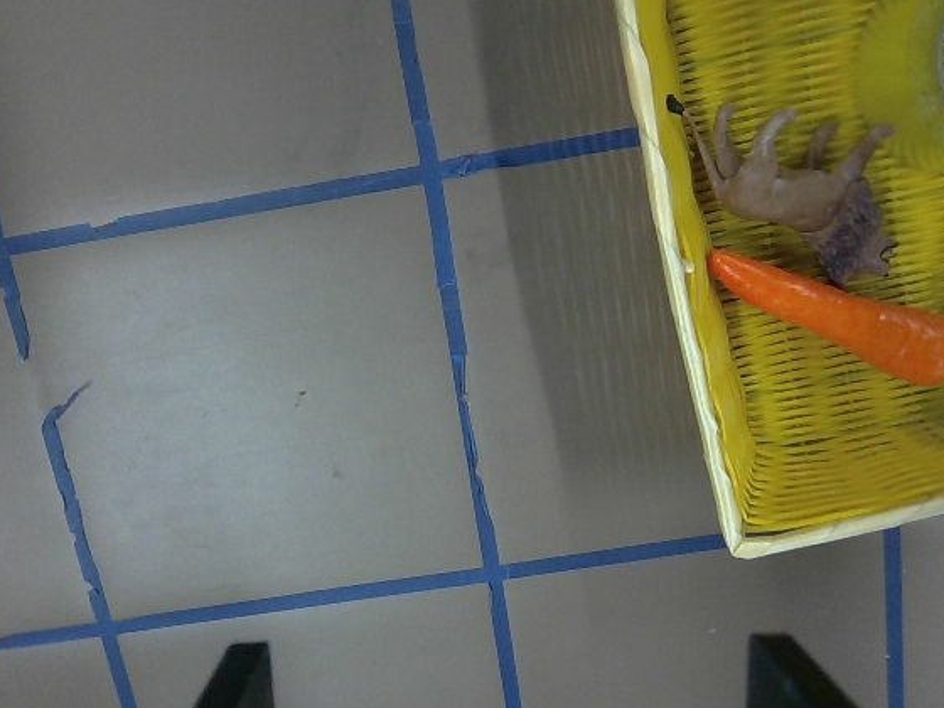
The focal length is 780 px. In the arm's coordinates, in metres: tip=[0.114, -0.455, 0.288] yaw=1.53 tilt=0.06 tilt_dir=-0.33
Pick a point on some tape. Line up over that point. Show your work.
Tape: pixel (902, 76)
Going straight down, the gripper lands at: (480, 393)
Error right in the picture: about 0.197 m
Error up in the picture: about 0.154 m
Picture right, in the arm's axes = (cos(yaw), sin(yaw)) = (cos(1.53), sin(1.53)) = (0.041, 0.999)
Picture up, in the arm's axes = (-sin(yaw), cos(yaw)) = (-0.999, 0.041)
Move = error right * picture right + error up * picture up = 0.197 * (0.041, 0.999) + 0.154 * (-0.999, 0.041) = (-0.146, 0.203) m
Goal = tip + move = (0.114, -0.455) + (-0.146, 0.203) = (-0.032, -0.252) m
Length of the move = sqrt((-0.146)^2 + 0.203^2) = 0.250 m
Lined up already (within 0.02 m)? 0.250 >= 0.02, so no
